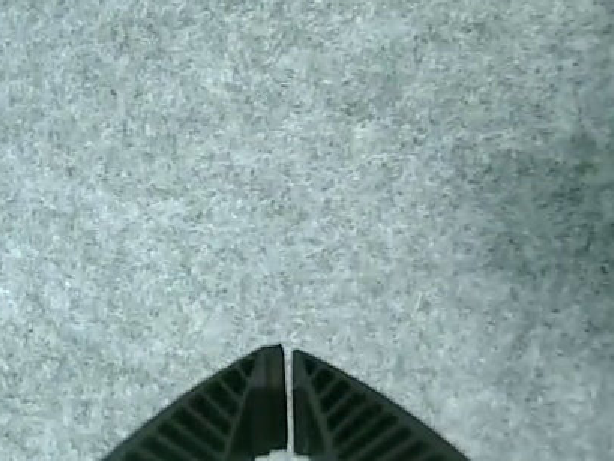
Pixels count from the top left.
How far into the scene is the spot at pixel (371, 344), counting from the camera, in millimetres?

201

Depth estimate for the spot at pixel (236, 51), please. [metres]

0.21

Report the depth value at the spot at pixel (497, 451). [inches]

7

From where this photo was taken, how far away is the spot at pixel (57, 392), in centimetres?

24

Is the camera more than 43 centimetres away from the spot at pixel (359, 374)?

No.

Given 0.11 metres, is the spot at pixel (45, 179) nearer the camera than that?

No.

